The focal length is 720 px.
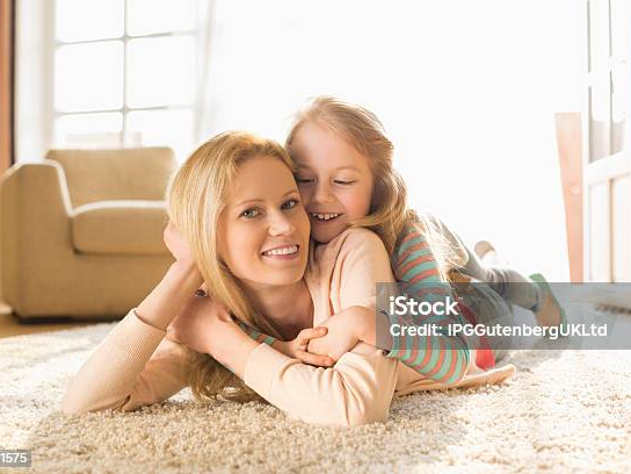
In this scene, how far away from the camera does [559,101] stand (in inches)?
145

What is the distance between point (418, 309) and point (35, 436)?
2.13ft

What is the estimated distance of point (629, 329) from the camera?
2364 mm

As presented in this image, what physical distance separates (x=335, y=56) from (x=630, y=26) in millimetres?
1551

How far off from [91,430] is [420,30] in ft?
10.2

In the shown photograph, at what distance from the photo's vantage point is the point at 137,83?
4561 mm

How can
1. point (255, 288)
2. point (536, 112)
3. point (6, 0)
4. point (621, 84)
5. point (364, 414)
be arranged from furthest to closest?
1. point (6, 0)
2. point (536, 112)
3. point (621, 84)
4. point (255, 288)
5. point (364, 414)

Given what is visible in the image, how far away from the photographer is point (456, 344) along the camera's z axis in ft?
3.88

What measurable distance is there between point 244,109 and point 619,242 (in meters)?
2.12

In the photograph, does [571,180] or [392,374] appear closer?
[392,374]

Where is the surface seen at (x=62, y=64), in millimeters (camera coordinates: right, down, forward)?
(-1666, -1132, 4746)

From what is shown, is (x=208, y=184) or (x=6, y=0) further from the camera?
(x=6, y=0)

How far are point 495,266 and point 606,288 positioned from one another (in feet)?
4.03

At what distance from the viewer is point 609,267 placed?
10.1 ft

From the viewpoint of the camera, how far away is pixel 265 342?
121 cm

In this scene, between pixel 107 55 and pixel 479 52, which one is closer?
pixel 479 52

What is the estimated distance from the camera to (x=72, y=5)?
4.72 meters

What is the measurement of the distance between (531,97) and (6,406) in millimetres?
2979

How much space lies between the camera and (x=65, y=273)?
2.98m

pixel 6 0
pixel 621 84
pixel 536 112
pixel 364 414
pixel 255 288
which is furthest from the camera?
pixel 6 0

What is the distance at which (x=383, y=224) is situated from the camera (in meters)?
1.35

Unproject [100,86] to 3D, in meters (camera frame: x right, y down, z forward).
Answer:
(-1.39, -0.97, 4.65)

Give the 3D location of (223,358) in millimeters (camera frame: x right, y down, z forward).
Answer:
(-147, 193, 1151)
